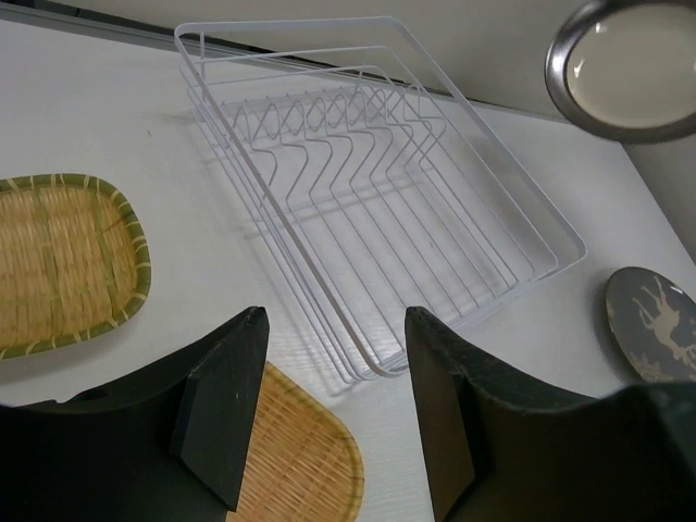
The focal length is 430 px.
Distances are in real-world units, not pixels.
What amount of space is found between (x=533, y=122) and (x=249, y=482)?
76.3 centimetres

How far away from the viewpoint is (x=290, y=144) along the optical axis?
1.803 feet

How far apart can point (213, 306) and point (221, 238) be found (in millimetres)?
78

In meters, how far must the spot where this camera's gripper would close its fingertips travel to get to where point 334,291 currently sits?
0.31

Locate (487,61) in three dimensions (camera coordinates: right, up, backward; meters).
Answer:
(0.237, 0.357, -0.733)

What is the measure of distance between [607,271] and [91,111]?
2.380 feet

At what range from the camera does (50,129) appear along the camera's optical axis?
17.46 inches

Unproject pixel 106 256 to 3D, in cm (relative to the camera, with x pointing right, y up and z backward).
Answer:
(-22.3, 1.0, -38.4)

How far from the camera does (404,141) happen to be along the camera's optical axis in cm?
63.0

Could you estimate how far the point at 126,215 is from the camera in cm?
39.0

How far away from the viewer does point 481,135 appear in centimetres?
70.8

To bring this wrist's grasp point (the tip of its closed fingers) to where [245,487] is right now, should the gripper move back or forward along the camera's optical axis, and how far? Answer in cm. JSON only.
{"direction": "forward", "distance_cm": 18.4}

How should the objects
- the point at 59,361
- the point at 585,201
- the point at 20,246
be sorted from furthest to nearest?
the point at 585,201 > the point at 20,246 > the point at 59,361

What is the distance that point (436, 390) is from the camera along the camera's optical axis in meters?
0.10

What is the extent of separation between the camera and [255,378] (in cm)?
13.0

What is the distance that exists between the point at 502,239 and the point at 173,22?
1.802 ft

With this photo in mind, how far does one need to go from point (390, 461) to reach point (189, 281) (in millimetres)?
258

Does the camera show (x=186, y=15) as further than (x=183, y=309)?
Yes

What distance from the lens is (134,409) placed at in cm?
6.1

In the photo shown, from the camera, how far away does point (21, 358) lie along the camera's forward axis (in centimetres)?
33.6

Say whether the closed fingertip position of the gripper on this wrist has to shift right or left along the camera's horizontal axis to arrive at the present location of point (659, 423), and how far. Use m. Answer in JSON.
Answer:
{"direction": "right", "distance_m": 0.030}

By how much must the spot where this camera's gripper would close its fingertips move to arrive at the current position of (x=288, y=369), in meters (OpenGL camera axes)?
(-0.054, -0.081, -0.256)

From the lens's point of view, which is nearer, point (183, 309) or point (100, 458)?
point (100, 458)

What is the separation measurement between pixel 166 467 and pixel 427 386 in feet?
0.21

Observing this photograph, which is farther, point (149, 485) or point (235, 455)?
point (235, 455)

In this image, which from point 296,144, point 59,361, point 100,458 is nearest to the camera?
point 100,458

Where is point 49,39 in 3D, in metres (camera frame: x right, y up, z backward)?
(-0.359, 0.271, -0.502)
